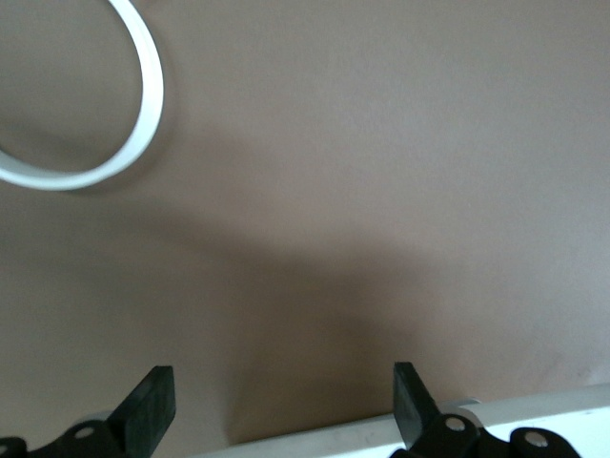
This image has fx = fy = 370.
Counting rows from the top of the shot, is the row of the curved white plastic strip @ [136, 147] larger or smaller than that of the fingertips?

smaller

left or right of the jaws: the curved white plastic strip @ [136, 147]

left

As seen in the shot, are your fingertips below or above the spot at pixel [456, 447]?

above

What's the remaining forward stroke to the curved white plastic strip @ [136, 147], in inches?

5

